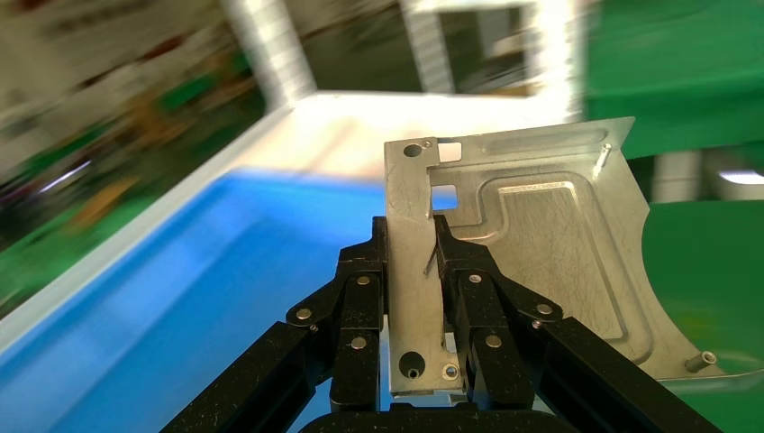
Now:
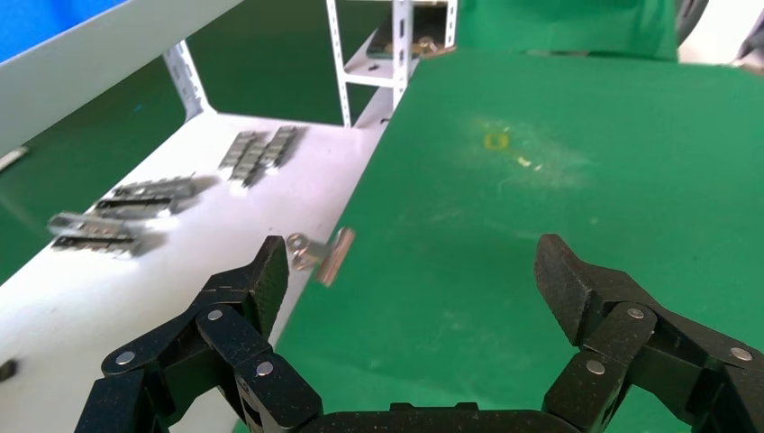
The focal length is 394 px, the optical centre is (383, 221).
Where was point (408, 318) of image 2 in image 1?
out of view
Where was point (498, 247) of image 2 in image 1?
out of view
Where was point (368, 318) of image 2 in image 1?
out of view
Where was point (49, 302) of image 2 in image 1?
out of view
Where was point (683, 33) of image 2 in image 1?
out of view
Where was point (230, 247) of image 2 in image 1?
out of view
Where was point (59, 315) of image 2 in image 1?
out of view
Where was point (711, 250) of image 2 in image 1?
out of view
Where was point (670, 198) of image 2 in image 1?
out of view
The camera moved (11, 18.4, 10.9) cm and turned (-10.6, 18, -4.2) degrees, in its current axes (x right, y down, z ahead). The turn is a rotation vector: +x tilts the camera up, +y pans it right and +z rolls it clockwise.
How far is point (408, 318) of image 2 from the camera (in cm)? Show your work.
Same point in image 1: out of view, so can't triangulate
Depth by eye ≈ 36.2 cm
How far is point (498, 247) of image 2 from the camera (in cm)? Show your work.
Same point in image 1: out of view, so can't triangulate
Depth by eye ≈ 41.0 cm
